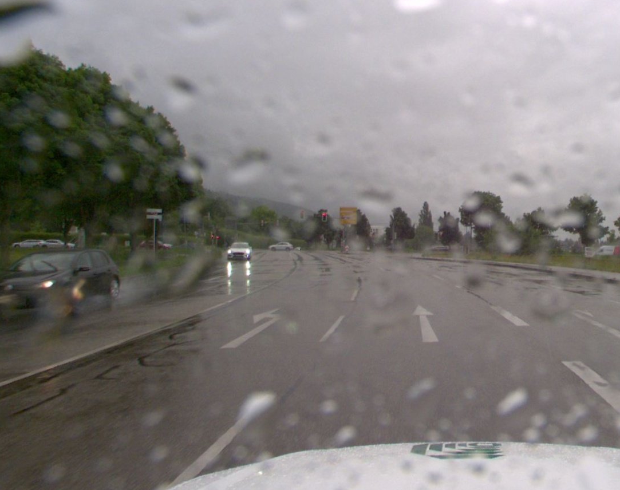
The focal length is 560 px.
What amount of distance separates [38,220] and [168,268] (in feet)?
166

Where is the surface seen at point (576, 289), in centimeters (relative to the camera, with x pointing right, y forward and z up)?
(903, 1728, -154)

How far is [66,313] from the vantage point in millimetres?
15783

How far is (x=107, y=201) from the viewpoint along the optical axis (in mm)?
39449

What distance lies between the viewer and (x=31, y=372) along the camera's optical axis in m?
8.34

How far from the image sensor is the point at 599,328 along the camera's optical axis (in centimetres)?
904

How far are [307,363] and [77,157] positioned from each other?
1050 inches

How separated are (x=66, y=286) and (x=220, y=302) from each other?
141 inches

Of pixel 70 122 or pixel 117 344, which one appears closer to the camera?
pixel 117 344

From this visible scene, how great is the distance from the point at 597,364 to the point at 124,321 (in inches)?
406

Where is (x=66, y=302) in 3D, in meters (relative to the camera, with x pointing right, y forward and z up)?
(-5.59, 15.54, -1.37)

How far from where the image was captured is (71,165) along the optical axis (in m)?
31.1

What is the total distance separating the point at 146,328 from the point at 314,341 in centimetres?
405

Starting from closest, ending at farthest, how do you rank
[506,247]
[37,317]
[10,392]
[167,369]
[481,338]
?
[10,392] < [167,369] < [481,338] < [37,317] < [506,247]

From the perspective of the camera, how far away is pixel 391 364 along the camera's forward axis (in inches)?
284

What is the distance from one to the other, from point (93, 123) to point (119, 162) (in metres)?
3.79

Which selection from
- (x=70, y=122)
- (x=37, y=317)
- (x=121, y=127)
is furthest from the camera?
(x=121, y=127)

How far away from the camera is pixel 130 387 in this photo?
713 cm

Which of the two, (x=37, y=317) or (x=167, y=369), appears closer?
(x=167, y=369)

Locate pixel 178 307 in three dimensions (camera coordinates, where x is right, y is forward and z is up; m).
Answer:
(-3.10, 15.70, -1.58)

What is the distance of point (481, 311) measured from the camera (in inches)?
481

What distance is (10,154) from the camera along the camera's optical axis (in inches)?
1166

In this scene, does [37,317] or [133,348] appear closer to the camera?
[133,348]
